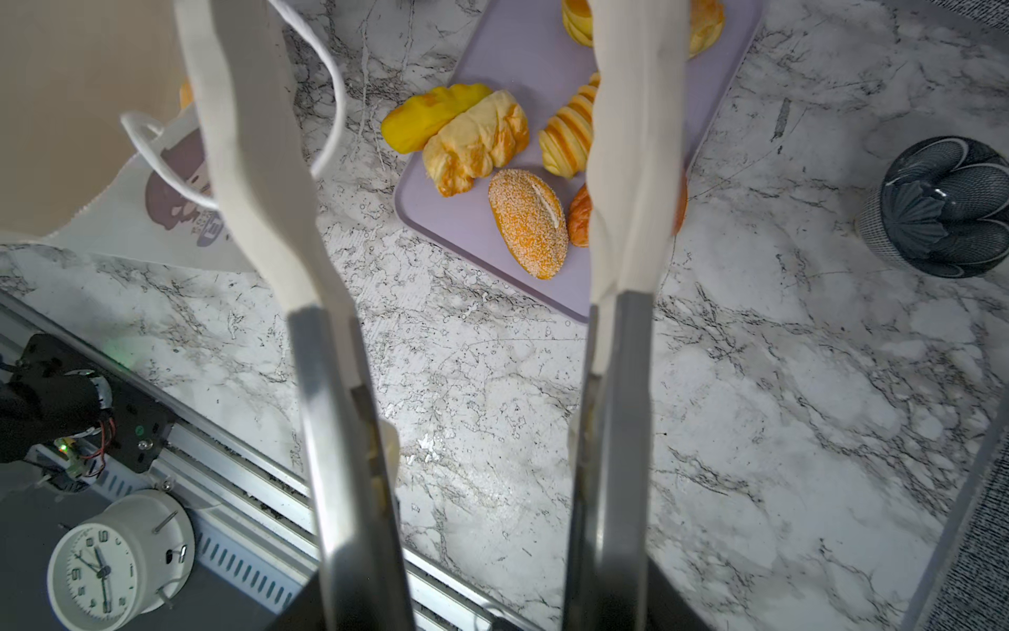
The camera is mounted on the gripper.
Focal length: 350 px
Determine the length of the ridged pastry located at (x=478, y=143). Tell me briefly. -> About 4.2in, I think.
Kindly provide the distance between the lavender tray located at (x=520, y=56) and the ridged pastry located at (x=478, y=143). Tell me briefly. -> Best guess: 5.4in.
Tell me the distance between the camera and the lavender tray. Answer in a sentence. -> That's 15.4in.
